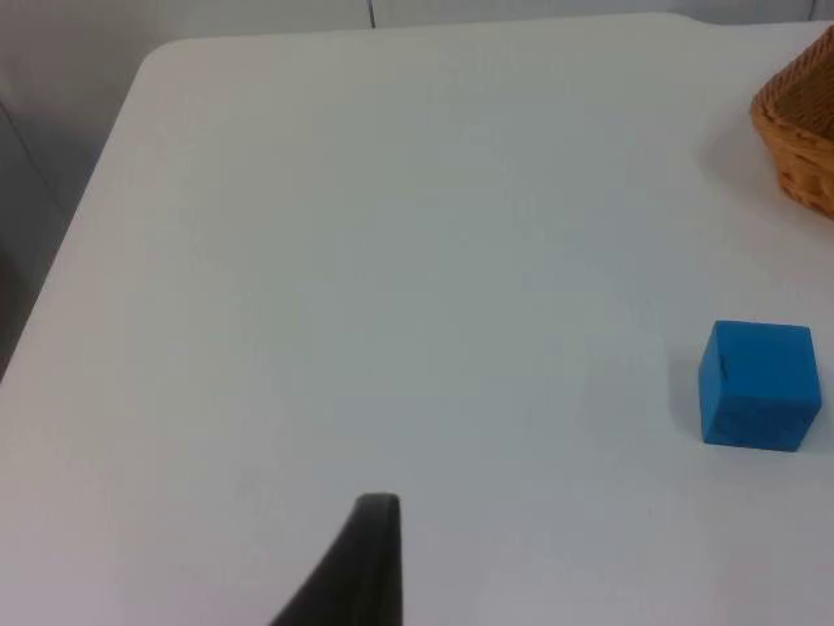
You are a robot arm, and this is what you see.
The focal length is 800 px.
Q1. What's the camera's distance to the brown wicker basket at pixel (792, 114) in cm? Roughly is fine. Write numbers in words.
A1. Fifty-five centimetres

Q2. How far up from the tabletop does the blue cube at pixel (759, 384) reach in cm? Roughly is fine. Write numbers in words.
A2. Five centimetres

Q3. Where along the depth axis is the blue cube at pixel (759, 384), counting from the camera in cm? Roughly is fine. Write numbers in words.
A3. Forty-one centimetres

